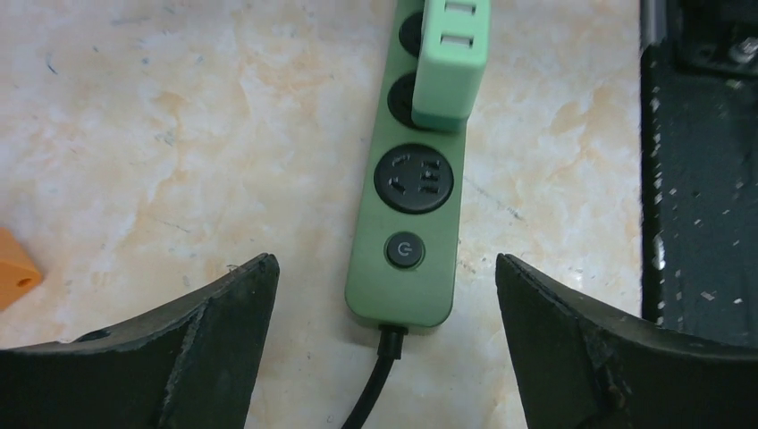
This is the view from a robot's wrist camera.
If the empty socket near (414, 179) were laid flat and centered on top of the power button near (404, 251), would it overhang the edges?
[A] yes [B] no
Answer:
A
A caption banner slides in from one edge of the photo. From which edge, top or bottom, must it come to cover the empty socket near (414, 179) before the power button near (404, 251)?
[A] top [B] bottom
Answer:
A
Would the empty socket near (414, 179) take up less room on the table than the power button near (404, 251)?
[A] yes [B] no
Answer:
B
